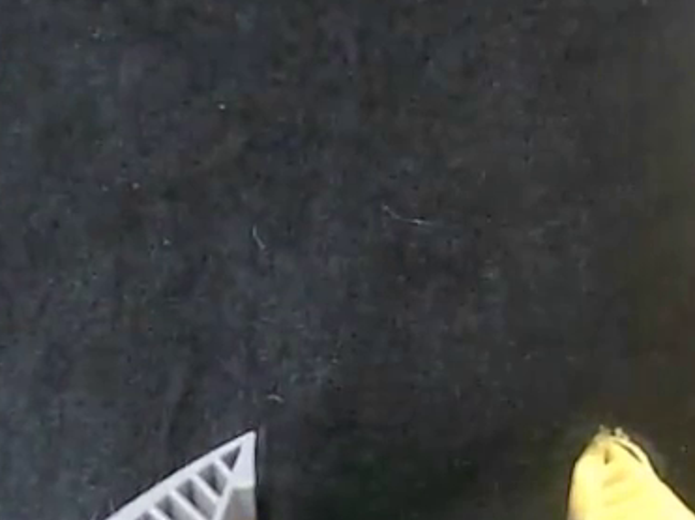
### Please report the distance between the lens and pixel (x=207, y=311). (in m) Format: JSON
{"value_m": 0.137}

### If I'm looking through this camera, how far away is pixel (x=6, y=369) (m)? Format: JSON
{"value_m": 0.134}

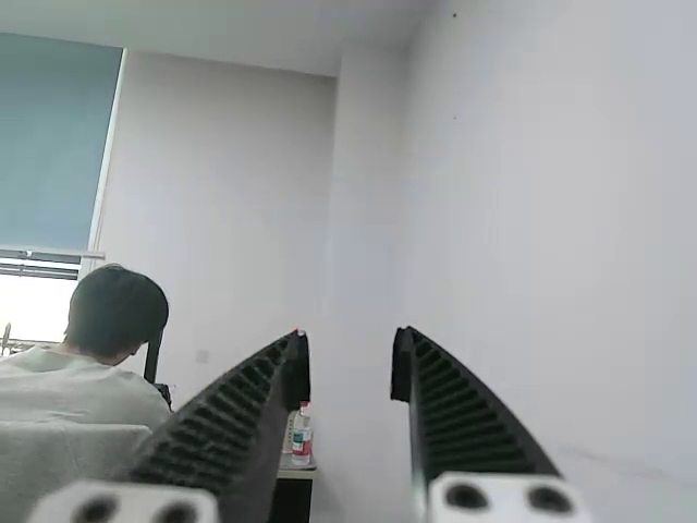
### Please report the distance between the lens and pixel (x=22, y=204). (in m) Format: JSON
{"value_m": 2.315}

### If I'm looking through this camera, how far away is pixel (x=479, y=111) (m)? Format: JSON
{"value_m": 1.398}

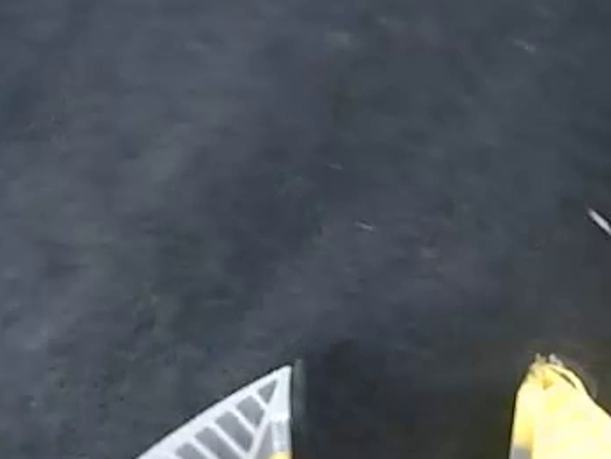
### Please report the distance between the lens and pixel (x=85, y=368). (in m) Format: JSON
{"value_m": 0.126}

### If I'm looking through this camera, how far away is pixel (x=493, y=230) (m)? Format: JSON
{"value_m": 0.127}

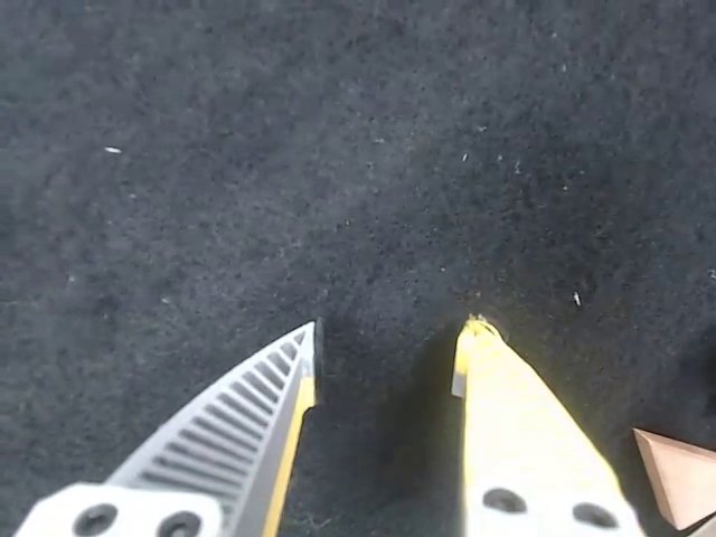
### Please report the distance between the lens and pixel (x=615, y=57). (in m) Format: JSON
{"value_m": 0.125}

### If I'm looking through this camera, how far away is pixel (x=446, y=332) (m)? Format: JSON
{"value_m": 0.133}

